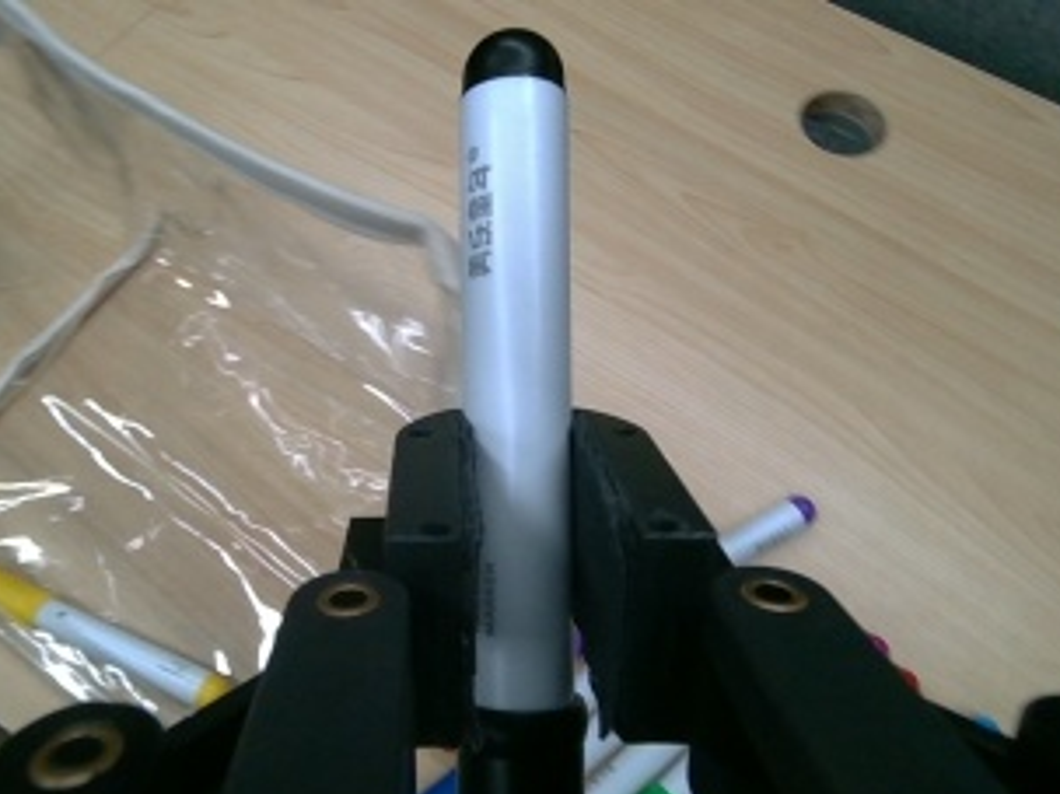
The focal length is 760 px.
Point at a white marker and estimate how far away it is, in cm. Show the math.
Pixel: (512, 124)
Edges: (466, 371), (568, 370)
Span in the image = √((568 - 466)² + (371 - 370)²) = 102 px
Actual span ≈ 1.4 cm
Depth = focal length · actual span / span in the image = 760 · 1.4 / 102 = 10.4 cm
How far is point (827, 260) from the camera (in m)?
0.405
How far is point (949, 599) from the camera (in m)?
0.335
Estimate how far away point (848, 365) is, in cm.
38.1
